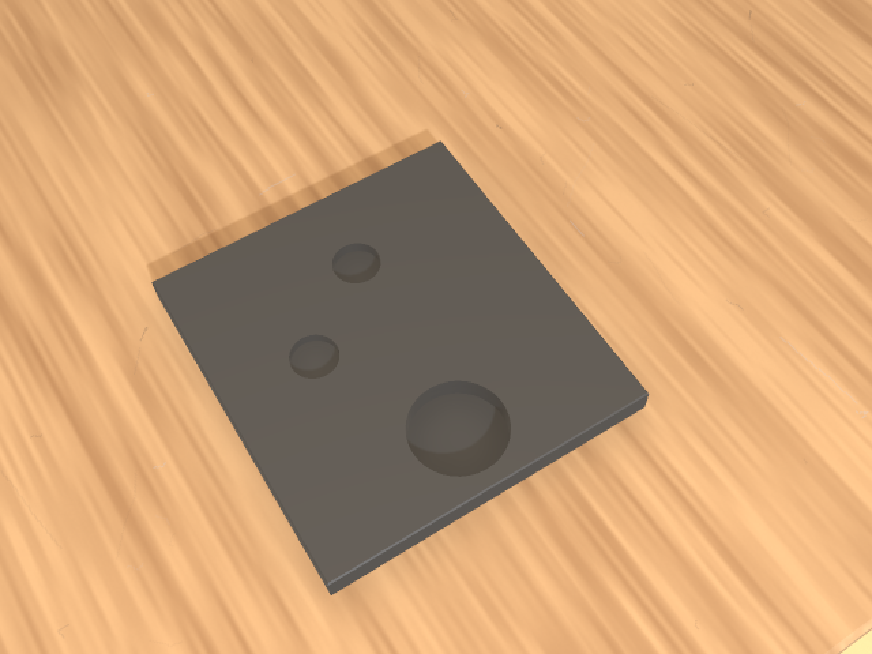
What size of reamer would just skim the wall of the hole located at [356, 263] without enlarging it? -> 1.7 cm
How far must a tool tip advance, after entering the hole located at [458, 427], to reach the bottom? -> 0.8 cm
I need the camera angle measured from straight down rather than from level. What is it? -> 31°
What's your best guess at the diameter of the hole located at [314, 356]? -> 1.6 cm
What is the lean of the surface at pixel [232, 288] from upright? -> 90°
